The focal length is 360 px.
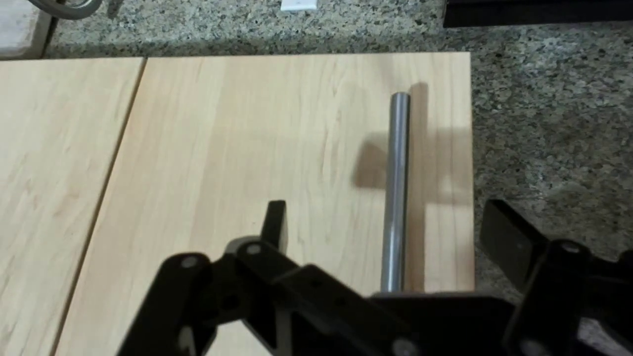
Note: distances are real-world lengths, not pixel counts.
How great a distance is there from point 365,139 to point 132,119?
0.180m

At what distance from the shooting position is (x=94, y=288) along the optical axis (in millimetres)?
237

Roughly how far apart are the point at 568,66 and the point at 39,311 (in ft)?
2.232

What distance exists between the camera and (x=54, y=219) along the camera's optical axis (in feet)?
0.859

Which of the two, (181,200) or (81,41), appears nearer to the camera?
(181,200)

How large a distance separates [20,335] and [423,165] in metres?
0.282

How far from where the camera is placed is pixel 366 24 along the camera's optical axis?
0.631 meters

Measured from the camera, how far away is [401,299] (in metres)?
0.096

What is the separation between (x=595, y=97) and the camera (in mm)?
518

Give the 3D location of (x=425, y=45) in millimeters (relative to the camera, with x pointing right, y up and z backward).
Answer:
(175, 219, -597)

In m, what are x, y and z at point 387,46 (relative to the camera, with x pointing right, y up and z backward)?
(0.116, 0.223, -0.610)

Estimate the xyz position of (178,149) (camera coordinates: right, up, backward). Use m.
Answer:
(-0.101, 0.021, -0.261)

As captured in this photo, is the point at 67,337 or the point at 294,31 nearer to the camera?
the point at 67,337

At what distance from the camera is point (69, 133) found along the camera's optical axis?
287mm

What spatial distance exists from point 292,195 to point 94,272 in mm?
142

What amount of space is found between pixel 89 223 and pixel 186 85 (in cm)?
12.2

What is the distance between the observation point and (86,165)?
10.73 inches

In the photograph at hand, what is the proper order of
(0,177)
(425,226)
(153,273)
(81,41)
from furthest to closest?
1. (81,41)
2. (0,177)
3. (153,273)
4. (425,226)

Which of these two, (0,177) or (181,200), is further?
(0,177)

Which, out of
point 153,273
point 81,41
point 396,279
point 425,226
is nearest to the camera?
point 396,279

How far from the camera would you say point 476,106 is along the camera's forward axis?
550mm

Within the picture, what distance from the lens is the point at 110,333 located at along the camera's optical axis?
0.738 ft

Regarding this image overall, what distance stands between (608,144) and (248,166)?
0.512 meters
